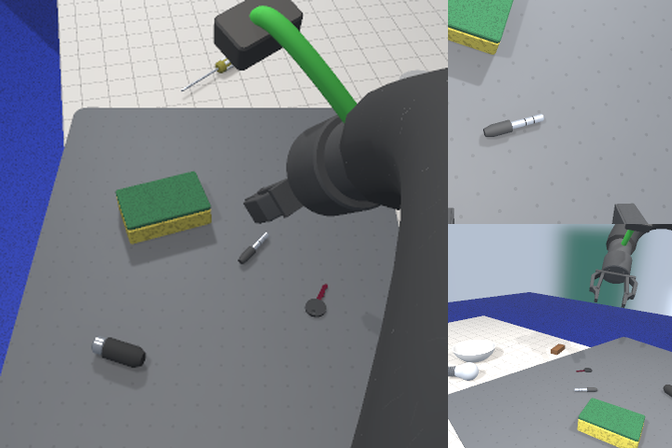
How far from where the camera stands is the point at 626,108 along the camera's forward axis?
401 millimetres

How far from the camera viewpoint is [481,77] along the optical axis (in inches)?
14.49

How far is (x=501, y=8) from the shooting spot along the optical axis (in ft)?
1.168

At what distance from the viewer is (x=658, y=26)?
0.435 m

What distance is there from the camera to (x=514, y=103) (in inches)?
14.59

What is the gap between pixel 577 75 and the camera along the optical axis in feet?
1.297

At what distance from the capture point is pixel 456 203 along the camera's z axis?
13.15 inches

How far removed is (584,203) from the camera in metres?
0.366

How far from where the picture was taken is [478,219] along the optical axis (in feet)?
1.103
